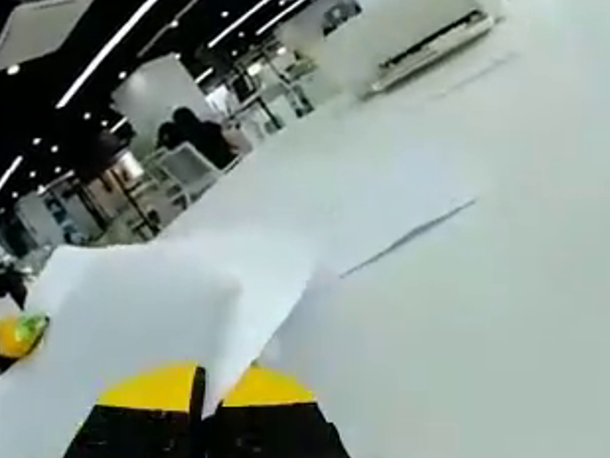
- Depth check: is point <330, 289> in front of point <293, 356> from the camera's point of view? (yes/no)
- No.
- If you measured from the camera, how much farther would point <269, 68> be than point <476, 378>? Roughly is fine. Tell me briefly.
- Point <269, 68> is farther from the camera than point <476, 378> by 505 cm.
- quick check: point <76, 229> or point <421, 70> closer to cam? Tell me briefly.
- Of point <76, 229> and point <421, 70>, nearest the camera position is point <421, 70>.
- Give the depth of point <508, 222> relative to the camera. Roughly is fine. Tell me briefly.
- From the viewpoint of this photo, point <508, 222> is 20 cm away.
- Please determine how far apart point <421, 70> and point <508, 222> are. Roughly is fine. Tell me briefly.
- The straight-line distance between point <421, 70> and point <508, 222> is 61 cm.
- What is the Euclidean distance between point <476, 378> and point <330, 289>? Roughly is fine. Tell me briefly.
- In the real scene, point <476, 378> and point <330, 289> are separated by 13 cm, point to point.
